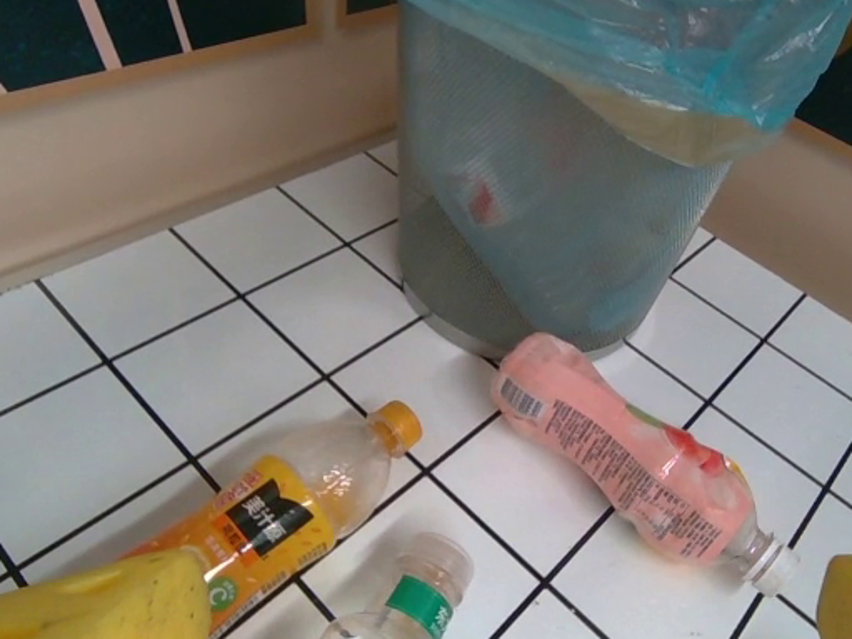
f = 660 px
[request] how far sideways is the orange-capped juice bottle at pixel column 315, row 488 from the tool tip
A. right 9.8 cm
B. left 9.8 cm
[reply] B
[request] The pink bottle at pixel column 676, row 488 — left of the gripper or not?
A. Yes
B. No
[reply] B
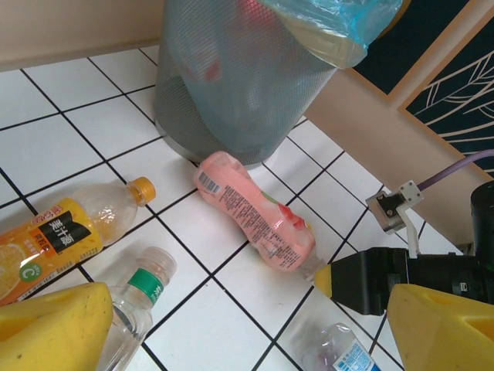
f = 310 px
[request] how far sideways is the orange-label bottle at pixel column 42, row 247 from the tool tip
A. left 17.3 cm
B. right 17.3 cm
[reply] A
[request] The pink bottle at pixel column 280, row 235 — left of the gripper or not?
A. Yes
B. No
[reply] B
